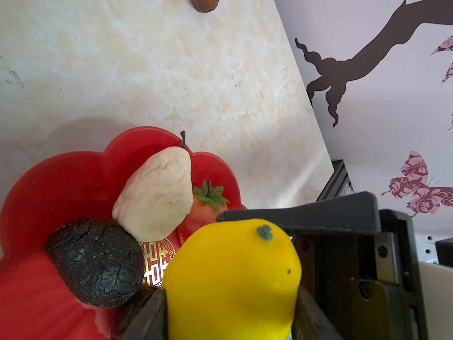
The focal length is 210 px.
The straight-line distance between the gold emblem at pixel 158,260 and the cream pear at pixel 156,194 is 96 millimetres.
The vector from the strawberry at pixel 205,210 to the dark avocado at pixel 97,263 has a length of 106 millimetres.
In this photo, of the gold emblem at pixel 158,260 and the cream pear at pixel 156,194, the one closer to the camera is the cream pear.
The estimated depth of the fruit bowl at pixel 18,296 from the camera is 145 millimetres.
